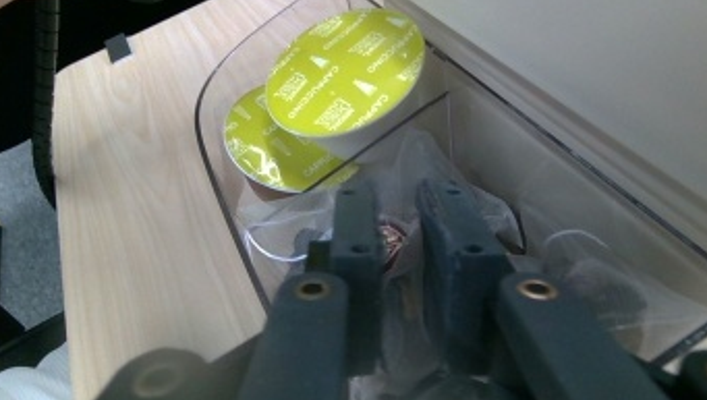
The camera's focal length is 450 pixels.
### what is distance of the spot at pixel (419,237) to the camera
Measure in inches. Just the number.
4.0

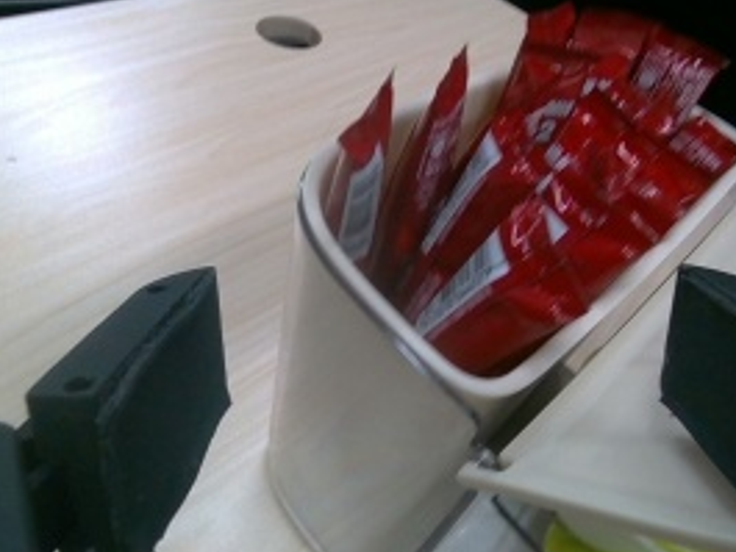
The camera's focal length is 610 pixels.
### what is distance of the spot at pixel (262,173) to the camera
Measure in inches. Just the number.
13.5

